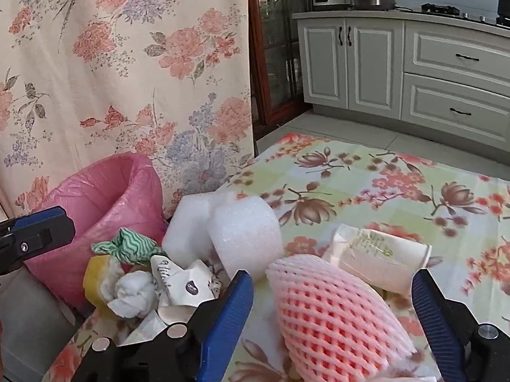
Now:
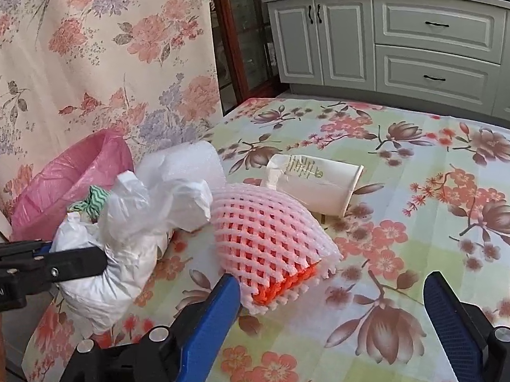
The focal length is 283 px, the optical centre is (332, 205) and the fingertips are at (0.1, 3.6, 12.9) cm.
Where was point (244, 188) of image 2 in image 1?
[314, 270]
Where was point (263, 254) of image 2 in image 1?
[342, 351]
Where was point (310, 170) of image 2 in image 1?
[379, 247]
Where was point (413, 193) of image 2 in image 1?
[470, 269]
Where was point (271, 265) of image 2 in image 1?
[350, 363]
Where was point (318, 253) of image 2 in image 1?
[397, 352]
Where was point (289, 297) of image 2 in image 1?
out of view
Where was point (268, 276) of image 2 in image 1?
[347, 373]
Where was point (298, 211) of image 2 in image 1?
[377, 305]
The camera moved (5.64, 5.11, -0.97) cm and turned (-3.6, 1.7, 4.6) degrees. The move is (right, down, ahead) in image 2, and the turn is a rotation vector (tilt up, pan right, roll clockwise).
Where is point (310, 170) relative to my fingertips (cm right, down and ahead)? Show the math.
In image 1: (379, 247)
Lens distortion: small
With the camera's turn undone = (379, 247) rotated by (3.6, -1.7, -4.6) degrees = (373, 225)
Parallax in x = 373 - 310 = 63 px
Pixels from centre = 373 - 332 = 41 px
Depth = (focal length × move right - pixels from centre × move ahead) / parallax = (283 × 5.64 - 41 × (-0.97)) / 63 = (1596.12 - (-39.77)) / 63 = 1635.89 / 63 = 26.0 cm
Right of the camera = (x - centre x) × depth / focal length = (310 - 332) × 26.0 / 283 = -2.0 cm
Down from the camera = (y - centre y) × depth / focal length = (170 - 205) × 26.0 / 283 = -3.2 cm
Offset = (right, down, depth) - fingertips = (-2.0, -3.2, 26.0) - (0.1, 3.6, 12.9) = (-2.1, -6.8, 13.1) cm
Is that point where the fingertips would close? no
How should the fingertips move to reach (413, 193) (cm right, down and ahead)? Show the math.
In image 1: (470, 269)
Lens distortion: too large to triangulate
Depth ≈ 28.0 cm
Right of the camera ≈ 8.3 cm
Down from the camera ≈ -1.3 cm
Offset = (right, down, depth) - fingertips = (8.3, -1.3, 28.0) - (0.1, 3.6, 12.9) = (8.2, -4.9, 15.1) cm
Is that point where the fingertips would close? no
